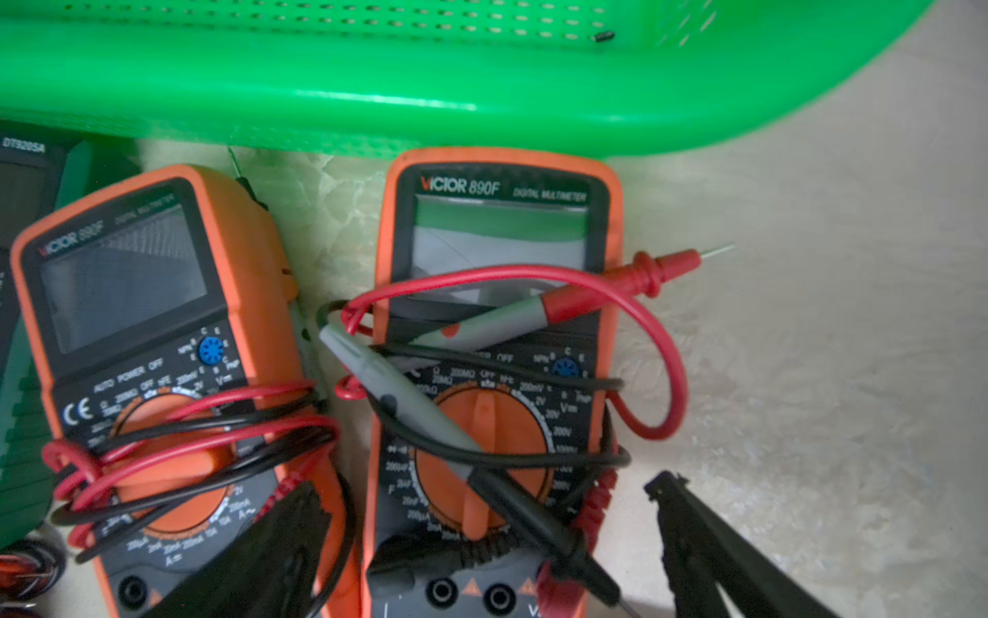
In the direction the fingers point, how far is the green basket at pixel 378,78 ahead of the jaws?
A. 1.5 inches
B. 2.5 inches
A
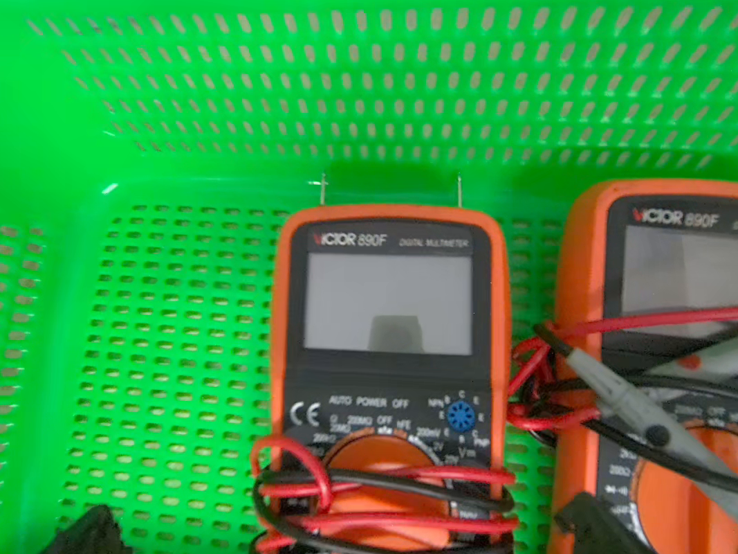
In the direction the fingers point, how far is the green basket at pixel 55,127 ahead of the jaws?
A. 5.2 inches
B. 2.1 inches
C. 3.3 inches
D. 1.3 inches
A
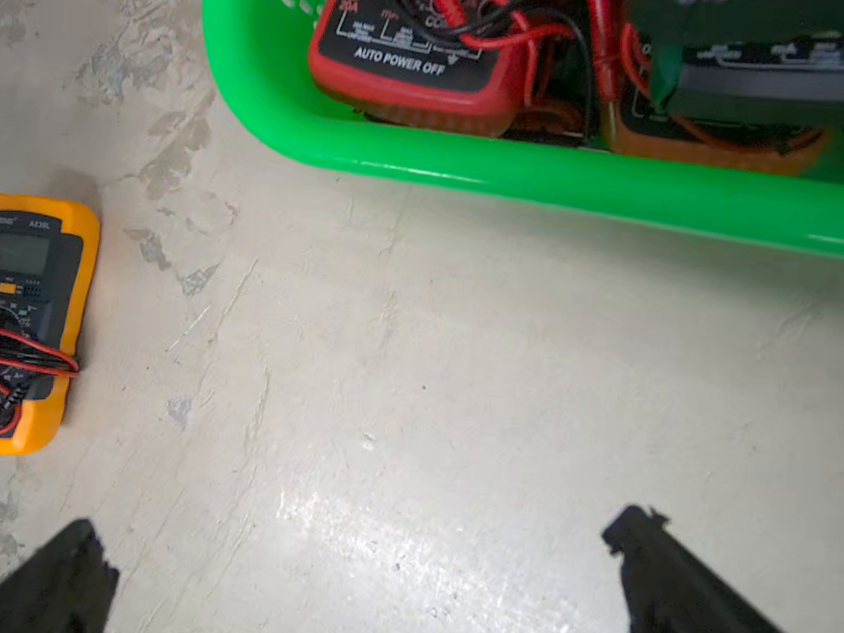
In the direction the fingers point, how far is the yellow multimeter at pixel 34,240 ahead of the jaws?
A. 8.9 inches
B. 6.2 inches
A
